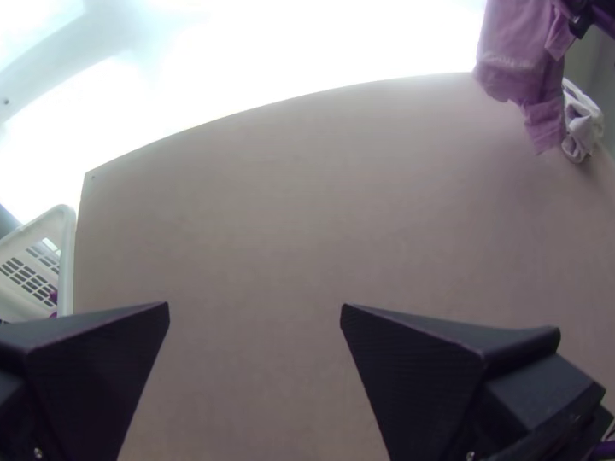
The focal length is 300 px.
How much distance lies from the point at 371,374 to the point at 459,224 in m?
0.310

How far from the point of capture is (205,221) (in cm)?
35.1

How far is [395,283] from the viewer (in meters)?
0.303

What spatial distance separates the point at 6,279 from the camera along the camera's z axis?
385 millimetres

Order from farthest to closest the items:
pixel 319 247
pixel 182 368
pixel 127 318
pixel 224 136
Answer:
1. pixel 224 136
2. pixel 319 247
3. pixel 182 368
4. pixel 127 318

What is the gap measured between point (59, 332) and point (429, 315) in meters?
0.306

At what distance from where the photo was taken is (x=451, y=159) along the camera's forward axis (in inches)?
15.76

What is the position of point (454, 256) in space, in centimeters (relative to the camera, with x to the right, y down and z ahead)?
(17.5, 2.9, 31.6)

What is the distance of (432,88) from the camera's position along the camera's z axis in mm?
510

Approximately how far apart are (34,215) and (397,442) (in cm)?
93.1

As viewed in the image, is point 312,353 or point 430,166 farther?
point 430,166

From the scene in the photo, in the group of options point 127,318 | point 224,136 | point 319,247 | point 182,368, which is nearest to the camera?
point 127,318

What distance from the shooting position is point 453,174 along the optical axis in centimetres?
38.4

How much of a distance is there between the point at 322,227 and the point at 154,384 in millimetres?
255

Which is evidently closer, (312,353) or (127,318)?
(127,318)

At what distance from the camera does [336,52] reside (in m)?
0.591

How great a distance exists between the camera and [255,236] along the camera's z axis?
337 mm

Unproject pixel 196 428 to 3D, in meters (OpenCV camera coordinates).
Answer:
(-0.098, 0.191, 0.222)

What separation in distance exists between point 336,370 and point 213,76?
580 mm

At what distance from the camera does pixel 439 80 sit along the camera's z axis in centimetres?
53.0

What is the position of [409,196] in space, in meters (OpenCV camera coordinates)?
(0.133, -0.043, 0.364)

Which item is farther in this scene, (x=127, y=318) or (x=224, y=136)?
(x=224, y=136)

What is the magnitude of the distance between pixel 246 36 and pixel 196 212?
40.4cm
